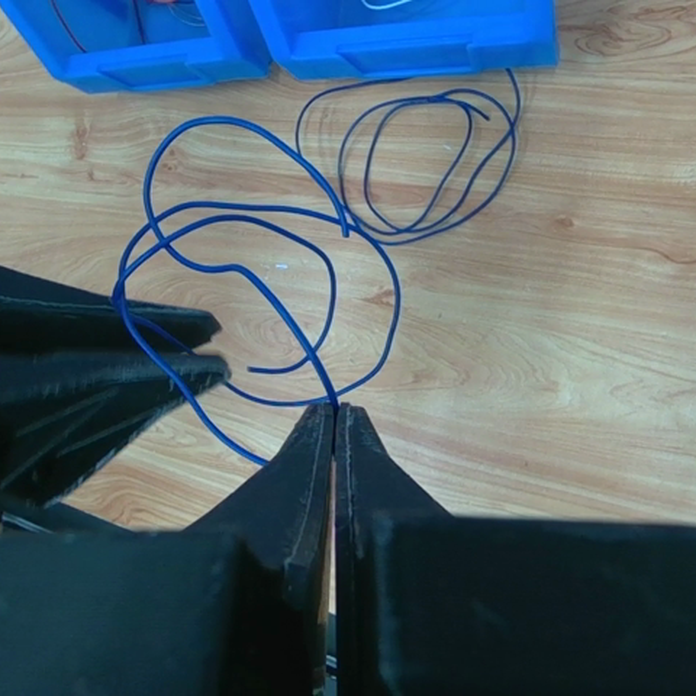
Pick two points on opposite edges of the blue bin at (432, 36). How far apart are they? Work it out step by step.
Physical size ~ 15.1 cm
Edges: (266, 39), (556, 39)
Apparent size = 556 - 266 = 290 px
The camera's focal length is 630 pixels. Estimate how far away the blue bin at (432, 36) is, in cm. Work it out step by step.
Distance = focal length * physical size / apparent size = 630 * 15.1 / 290 = 32.8 cm
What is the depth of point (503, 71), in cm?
35.4
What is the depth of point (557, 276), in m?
0.342
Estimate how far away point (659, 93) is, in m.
0.322
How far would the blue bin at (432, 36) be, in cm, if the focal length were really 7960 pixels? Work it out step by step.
Distance = focal length * physical size / apparent size = 7960 * 15.1 / 290 = 414.5 cm
